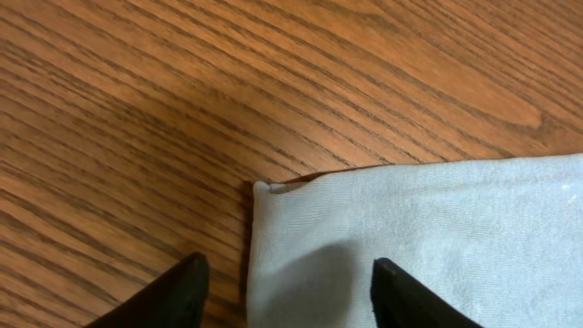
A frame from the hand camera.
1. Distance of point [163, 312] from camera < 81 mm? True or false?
True.
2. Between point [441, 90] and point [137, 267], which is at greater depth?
Point [441, 90].
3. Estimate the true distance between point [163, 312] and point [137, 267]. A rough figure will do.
47 mm.
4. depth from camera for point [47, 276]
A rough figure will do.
99 mm.
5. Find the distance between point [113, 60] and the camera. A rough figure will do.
108 mm.
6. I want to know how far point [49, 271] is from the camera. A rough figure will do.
99 mm.
